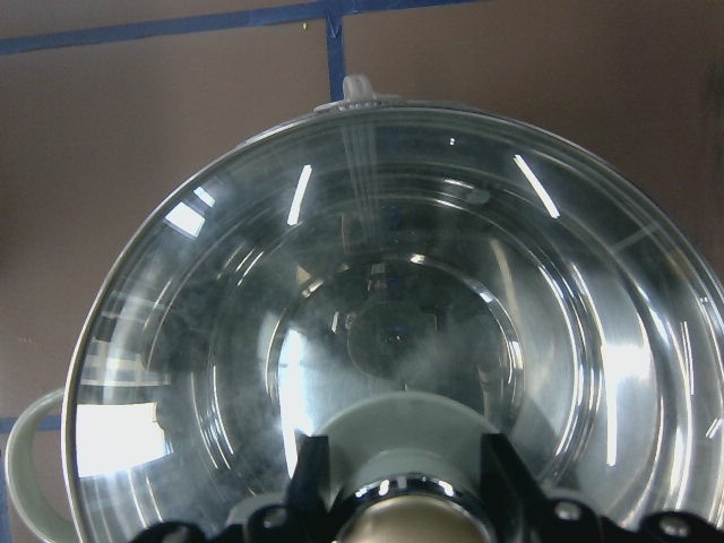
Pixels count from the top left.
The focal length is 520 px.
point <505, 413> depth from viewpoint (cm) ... 26.9
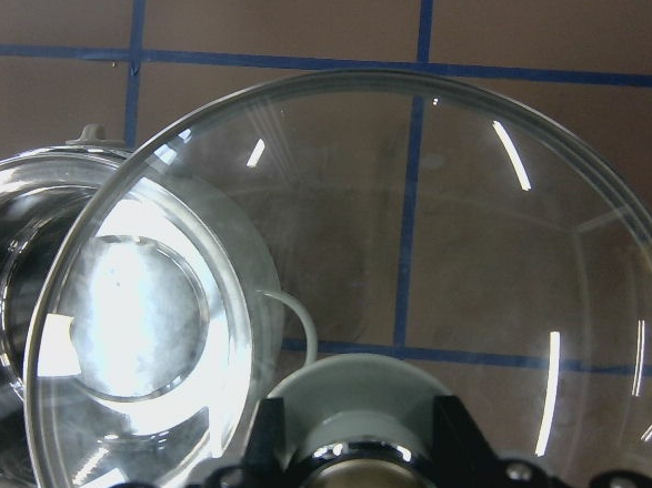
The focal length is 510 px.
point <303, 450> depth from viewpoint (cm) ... 14.1
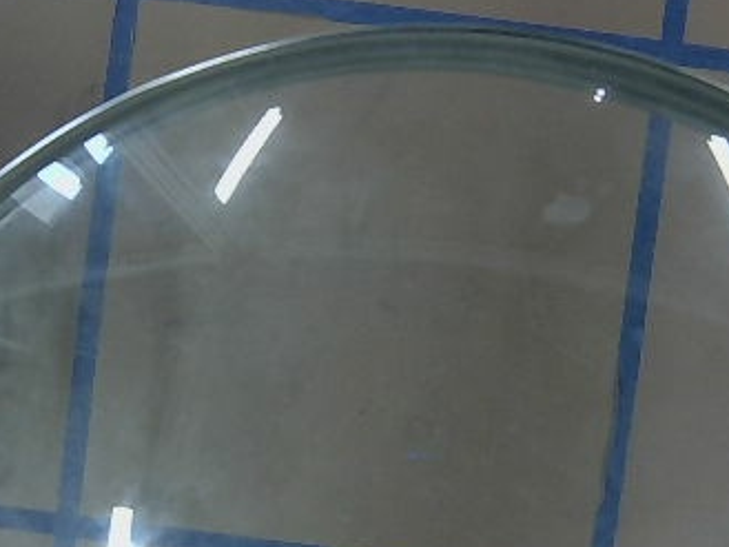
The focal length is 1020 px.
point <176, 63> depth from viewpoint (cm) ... 45.1
